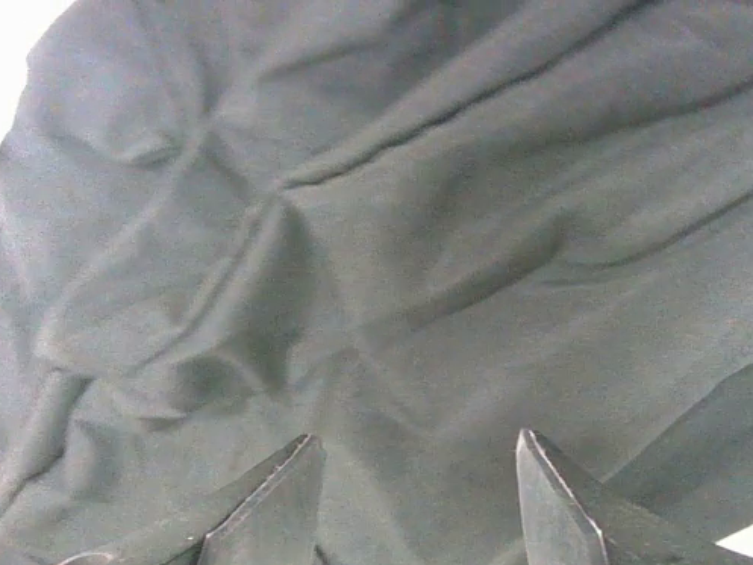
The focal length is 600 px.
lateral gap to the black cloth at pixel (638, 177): 71 mm to the right
